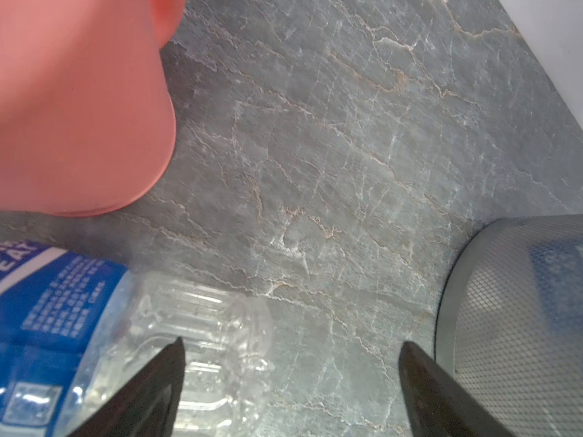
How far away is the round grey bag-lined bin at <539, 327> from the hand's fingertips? I'd put it at 17.0 centimetres.
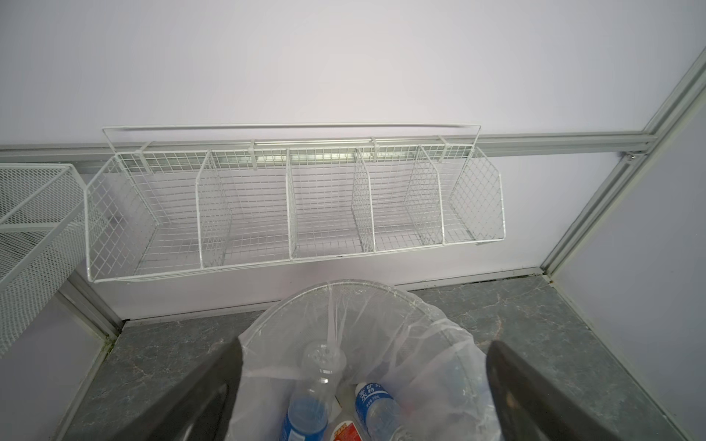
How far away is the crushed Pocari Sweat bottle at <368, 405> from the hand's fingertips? I'd put it at 37.8 centimetres.
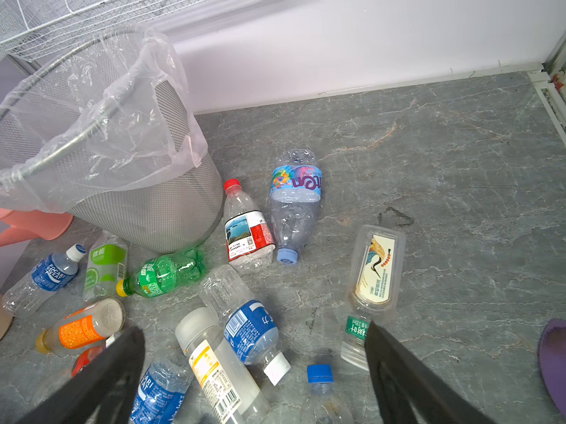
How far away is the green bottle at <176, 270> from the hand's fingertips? I'd put it at 34.2 centimetres.
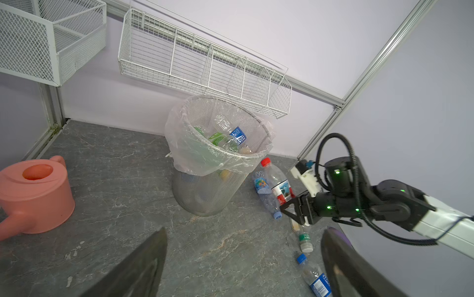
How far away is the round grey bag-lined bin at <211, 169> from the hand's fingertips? I'd put it at 28.4 centimetres.
